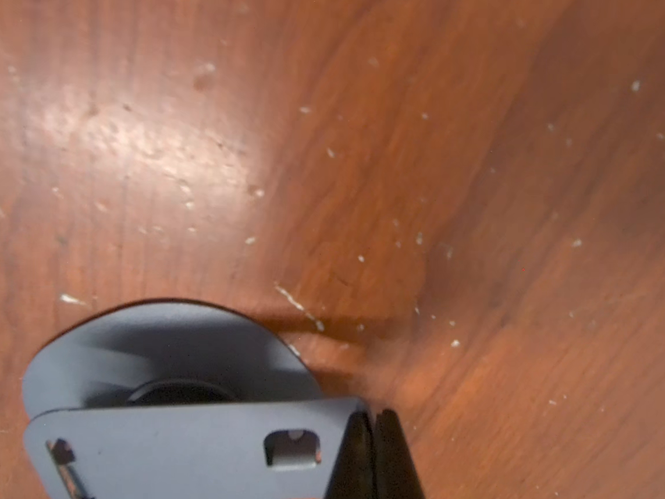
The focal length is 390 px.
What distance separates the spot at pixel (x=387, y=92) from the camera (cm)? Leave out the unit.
7.5
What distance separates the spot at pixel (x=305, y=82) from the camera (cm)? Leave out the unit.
7.5
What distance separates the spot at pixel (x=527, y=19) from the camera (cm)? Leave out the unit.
6.7
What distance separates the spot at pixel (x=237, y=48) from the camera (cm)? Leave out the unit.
7.2
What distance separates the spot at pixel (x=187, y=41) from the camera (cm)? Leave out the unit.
7.2
